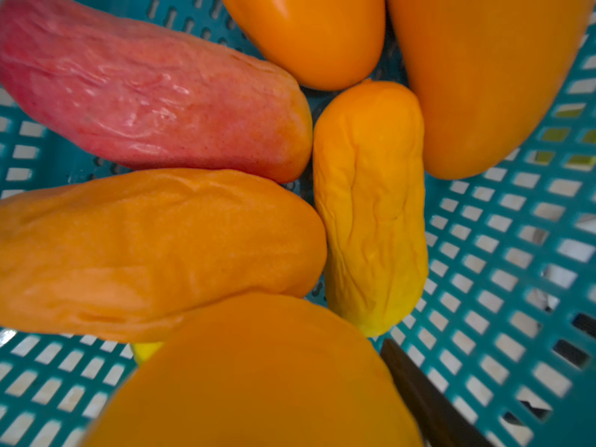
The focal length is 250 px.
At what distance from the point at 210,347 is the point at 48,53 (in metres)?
0.09

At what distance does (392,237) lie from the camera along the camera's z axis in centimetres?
10.2

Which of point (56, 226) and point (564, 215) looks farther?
point (564, 215)

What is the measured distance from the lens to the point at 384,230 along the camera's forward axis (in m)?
0.10

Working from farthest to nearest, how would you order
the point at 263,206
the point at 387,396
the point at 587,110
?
the point at 587,110 → the point at 263,206 → the point at 387,396

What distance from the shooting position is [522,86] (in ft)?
0.30

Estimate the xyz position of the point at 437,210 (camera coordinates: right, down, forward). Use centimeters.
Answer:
(8.4, -0.8, 15.2)

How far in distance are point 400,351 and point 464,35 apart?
4.02 inches

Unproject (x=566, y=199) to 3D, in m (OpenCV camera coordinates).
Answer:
(0.110, -0.009, 0.105)

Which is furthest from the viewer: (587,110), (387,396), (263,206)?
(587,110)

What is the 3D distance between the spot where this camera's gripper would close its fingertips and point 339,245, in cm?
4.4

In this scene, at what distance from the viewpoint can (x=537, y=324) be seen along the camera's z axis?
10.2 cm

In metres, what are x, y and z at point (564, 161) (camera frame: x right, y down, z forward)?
(0.115, -0.025, 0.110)

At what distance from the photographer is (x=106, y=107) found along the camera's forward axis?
0.08 metres

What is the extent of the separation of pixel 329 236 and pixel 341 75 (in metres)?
0.06

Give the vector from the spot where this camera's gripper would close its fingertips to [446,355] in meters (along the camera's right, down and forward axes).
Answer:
(0.074, 0.012, 0.028)

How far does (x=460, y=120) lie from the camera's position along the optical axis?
0.334ft

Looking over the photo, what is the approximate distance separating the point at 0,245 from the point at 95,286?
0.03 meters

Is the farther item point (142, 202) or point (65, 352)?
point (65, 352)

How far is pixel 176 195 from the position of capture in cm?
7.9

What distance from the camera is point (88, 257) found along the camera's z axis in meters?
0.07

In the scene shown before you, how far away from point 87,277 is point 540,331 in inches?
6.22

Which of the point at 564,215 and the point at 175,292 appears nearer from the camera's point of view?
the point at 175,292

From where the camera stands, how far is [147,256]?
7.4 cm

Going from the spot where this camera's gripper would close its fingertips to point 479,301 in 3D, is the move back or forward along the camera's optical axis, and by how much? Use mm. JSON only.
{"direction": "forward", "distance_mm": 23}

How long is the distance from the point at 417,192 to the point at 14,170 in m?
0.19

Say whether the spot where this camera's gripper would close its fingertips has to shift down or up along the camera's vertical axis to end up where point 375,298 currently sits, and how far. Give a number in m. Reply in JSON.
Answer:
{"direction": "up", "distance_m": 0.018}
